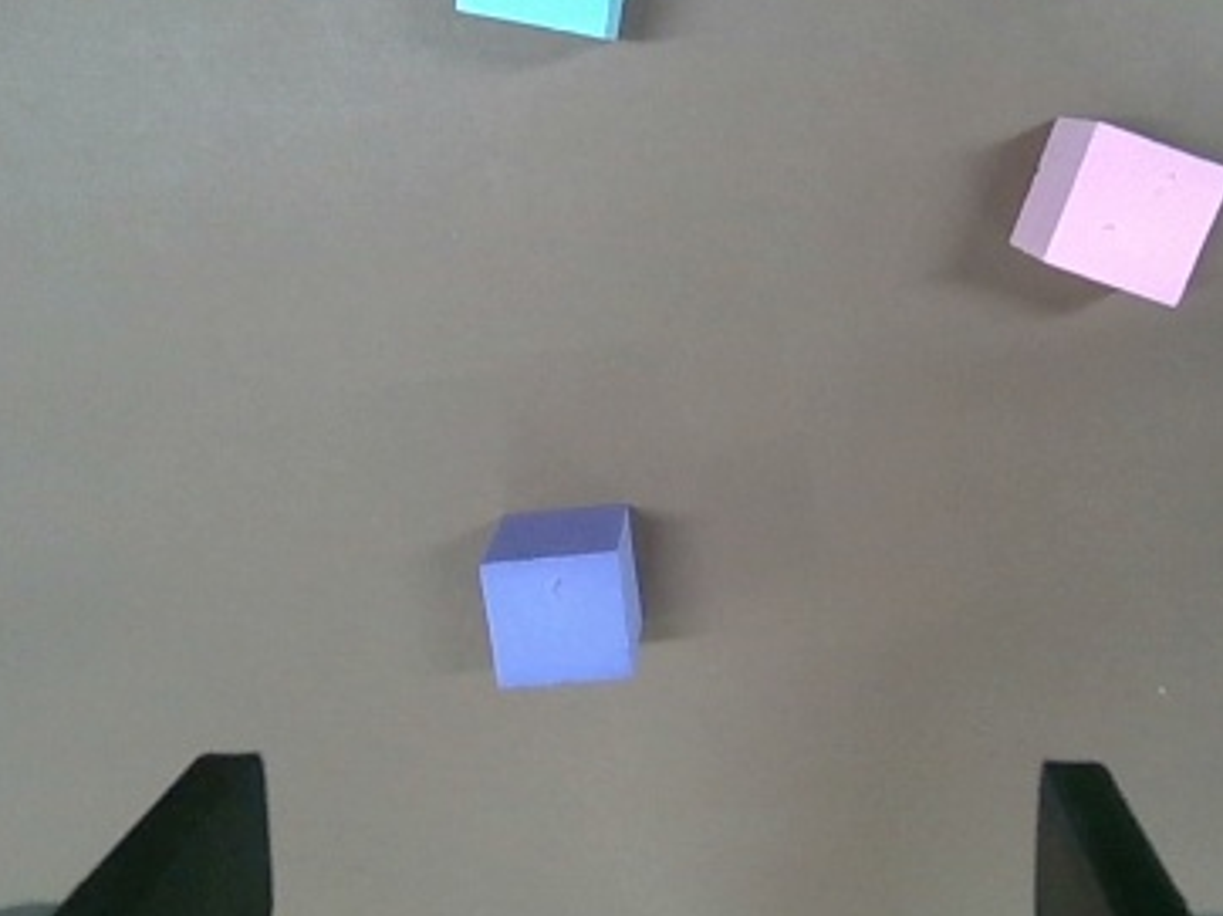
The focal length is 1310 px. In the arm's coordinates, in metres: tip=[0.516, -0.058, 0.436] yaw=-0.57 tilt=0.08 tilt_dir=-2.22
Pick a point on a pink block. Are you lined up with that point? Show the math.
Pink block: pixel (1116, 207)
Going straight down, the gripper lands at: (717, 316)
Gap right in the picture ≈ 0.163 m
Gap up in the picture ≈ 0.051 m
Picture right, in the arm's axes = (cos(yaw), sin(yaw)) = (cos(-0.57), sin(-0.57)) = (0.842, -0.540)
Picture up, in the arm's axes = (-sin(yaw), cos(yaw)) = (0.540, 0.842)
Move = gap right × picture right + gap up × picture up = 0.163 × (0.842, -0.540) + 0.051 × (0.540, 0.842) = (0.165, -0.045) m
New position = tip + move = (0.516, -0.058) + (0.165, -0.045) = (0.681, -0.103) m
Distance to move = √(0.165² + (-0.045)²) = 0.171 m
Lined up (within 0.02 m)? 0.171 ≥ 0.02, so no
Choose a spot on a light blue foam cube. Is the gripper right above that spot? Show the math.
Light blue foam cube: pixel (562, 583)
Going straight down, the gripper lands at: (717, 316)
Gap right in the picture ≈ -0.068 m
Gap up in the picture ≈ -0.107 m
Picture right, in the arm's axes = (cos(yaw), sin(yaw)) = (cos(-0.57), sin(-0.57)) = (0.842, -0.540)
Picture up, in the arm's axes = (-sin(yaw), cos(yaw)) = (0.540, 0.842)
Move = gap right × picture right + gap up × picture up = -0.068 × (0.842, -0.540) + (-0.107) × (0.540, 0.842) = (-0.115, -0.053) m
New position = tip + move = (0.516, -0.058) + (-0.115, -0.053) = (0.401, -0.111) m
Distance to move = √((-0.115)² + (-0.053)²) = 0.127 m
Lined up (within 0.02 m)? 0.127 ≥ 0.02, so no
